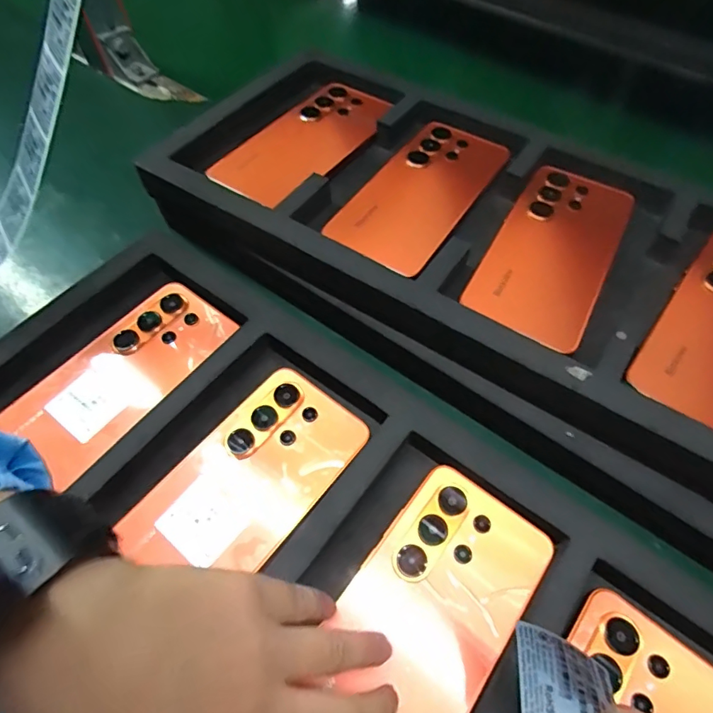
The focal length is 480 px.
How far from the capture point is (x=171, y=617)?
16.7 cm

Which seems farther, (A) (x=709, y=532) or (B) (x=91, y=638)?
(A) (x=709, y=532)

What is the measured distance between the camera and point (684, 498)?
0.27m

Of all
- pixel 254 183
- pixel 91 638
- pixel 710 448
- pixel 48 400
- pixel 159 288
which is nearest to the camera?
pixel 91 638

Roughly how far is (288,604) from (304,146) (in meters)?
0.35

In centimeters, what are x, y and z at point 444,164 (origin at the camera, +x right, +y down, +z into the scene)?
(7.2, -15.6, 38.8)

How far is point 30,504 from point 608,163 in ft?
1.39

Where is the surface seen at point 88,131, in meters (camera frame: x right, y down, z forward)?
(-0.251, -0.211, 0.450)

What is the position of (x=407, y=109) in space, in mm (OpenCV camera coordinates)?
(44, -213, 413)

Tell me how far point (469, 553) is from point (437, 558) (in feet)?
0.06

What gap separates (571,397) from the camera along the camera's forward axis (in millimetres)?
299

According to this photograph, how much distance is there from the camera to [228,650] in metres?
0.17

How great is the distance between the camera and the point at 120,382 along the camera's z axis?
323 mm

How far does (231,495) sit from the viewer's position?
0.28 m

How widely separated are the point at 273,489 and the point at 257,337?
100 millimetres

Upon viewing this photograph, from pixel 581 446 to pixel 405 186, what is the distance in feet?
0.74

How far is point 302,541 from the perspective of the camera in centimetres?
25.5

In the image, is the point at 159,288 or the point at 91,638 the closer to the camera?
the point at 91,638

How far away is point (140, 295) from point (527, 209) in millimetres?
293

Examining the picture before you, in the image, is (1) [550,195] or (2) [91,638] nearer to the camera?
(2) [91,638]

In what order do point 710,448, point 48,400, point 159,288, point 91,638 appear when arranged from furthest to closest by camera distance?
point 159,288, point 48,400, point 710,448, point 91,638

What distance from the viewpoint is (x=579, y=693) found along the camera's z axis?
17.3 cm

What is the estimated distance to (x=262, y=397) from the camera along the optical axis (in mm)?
306
